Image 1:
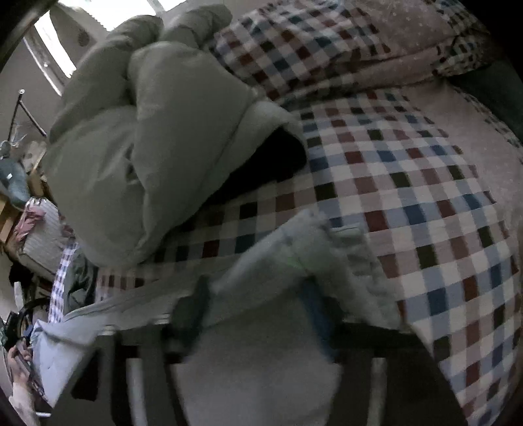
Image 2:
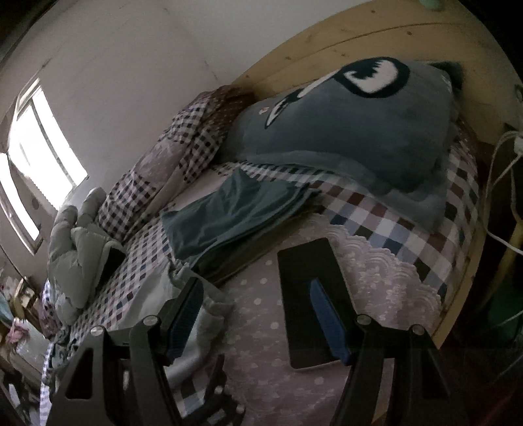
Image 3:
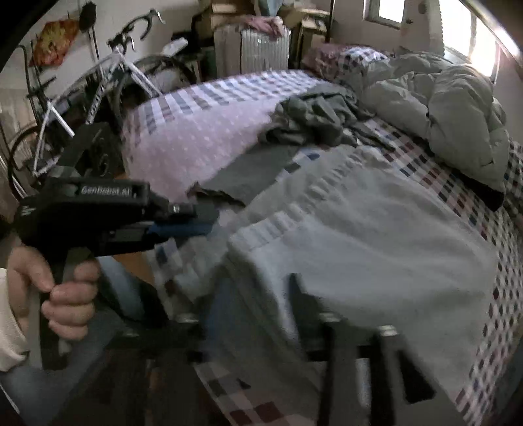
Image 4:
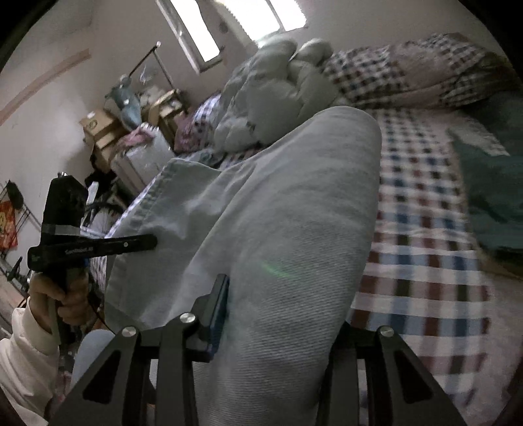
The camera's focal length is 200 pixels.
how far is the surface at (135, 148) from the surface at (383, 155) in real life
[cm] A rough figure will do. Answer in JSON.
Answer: {"answer_cm": 145}
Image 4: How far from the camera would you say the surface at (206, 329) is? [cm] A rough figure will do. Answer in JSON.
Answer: {"answer_cm": 7}
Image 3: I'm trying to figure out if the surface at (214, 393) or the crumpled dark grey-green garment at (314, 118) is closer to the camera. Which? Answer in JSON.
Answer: {"answer": "surface at (214, 393)"}
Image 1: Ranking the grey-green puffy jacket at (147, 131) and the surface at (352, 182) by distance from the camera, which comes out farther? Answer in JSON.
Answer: {"answer": "surface at (352, 182)"}
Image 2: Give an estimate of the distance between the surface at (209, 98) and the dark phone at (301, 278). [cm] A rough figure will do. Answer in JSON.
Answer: {"answer_cm": 95}
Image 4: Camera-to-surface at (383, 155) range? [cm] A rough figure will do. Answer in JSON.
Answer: {"answer_cm": 40}
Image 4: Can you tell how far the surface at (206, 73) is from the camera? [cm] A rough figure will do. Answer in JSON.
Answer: {"answer_cm": 123}
